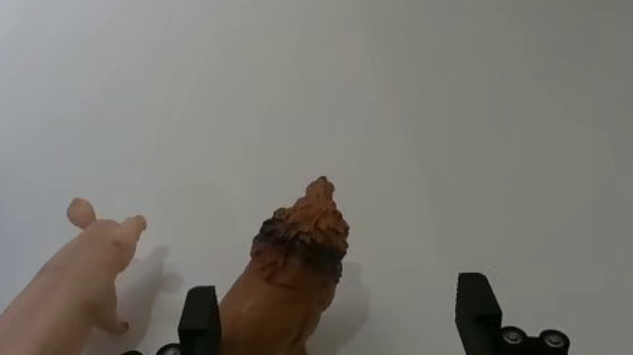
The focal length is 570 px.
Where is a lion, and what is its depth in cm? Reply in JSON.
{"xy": [282, 297], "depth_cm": 18.6}
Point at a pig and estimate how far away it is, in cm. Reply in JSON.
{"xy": [42, 347], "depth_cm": 18.1}
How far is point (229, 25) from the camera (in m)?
0.381
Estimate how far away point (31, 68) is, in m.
0.343
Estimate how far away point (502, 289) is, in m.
0.257
